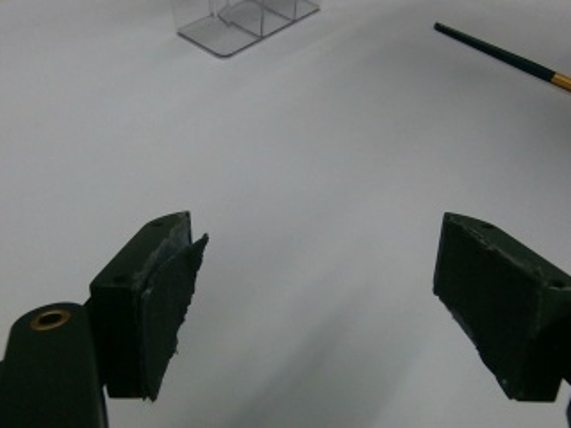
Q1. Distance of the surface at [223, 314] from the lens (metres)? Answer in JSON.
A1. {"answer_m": 0.173}

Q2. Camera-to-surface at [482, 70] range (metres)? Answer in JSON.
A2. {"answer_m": 0.312}

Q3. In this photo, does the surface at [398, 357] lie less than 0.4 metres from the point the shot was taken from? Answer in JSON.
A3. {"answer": true}

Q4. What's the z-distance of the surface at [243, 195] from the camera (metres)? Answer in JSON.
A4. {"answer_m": 0.216}

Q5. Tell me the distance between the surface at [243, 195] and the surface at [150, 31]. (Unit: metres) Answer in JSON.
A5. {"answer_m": 0.191}

